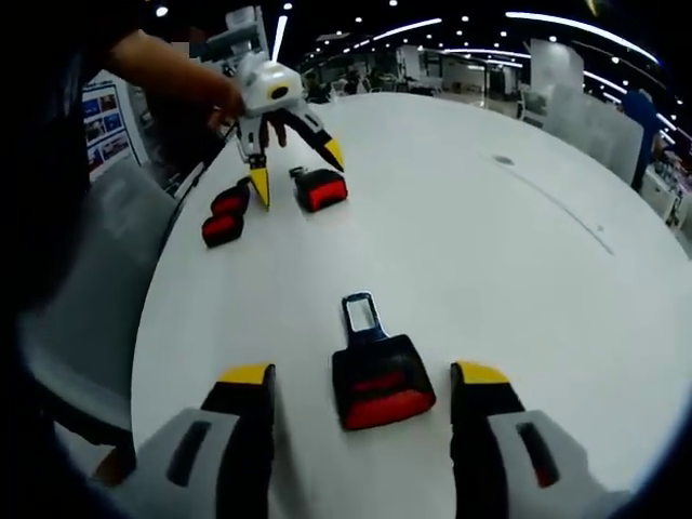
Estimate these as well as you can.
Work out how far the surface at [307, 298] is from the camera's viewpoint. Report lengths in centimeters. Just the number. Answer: 17.6
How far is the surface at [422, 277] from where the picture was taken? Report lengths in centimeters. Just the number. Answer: 17.5
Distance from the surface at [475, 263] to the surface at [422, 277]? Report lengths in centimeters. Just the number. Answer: 5.1
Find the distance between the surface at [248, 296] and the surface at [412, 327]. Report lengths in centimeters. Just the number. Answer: 13.9
